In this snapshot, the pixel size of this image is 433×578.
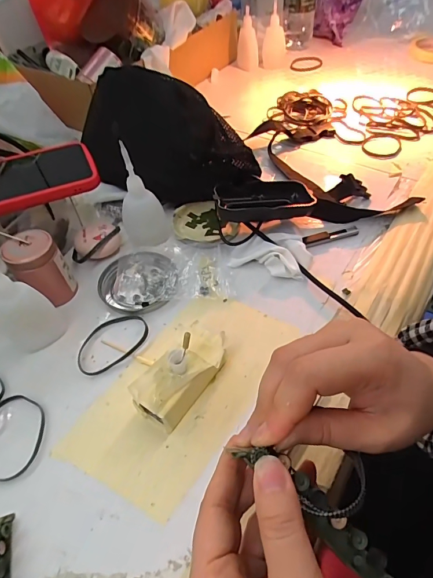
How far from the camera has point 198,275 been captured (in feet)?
1.256

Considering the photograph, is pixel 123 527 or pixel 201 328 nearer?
pixel 123 527

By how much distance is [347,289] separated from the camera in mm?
362

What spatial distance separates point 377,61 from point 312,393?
3.108ft

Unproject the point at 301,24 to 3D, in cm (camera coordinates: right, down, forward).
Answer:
(17.6, -53.3, 77.2)

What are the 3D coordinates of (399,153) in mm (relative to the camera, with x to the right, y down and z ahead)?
(259, -189, 511)

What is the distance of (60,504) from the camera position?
264 millimetres

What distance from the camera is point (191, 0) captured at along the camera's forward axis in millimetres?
687

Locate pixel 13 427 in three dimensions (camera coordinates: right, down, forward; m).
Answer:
(-0.162, 0.112, 0.303)

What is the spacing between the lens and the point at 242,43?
2.397ft

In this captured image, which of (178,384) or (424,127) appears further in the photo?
(424,127)

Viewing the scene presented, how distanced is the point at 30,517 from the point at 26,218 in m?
0.265

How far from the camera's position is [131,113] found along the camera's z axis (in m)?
0.441

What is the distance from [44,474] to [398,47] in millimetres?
1013

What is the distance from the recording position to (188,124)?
42.7 centimetres

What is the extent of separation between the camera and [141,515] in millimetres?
253

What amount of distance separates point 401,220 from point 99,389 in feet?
1.200

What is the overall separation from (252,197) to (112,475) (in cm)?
31.5

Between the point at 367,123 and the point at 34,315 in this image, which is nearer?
the point at 34,315

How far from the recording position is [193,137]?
436 mm

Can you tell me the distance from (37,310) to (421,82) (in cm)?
73.2

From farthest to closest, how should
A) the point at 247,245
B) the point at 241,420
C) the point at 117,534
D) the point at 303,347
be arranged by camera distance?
the point at 247,245 → the point at 241,420 → the point at 117,534 → the point at 303,347

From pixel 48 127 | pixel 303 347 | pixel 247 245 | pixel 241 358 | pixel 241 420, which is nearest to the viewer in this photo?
pixel 303 347
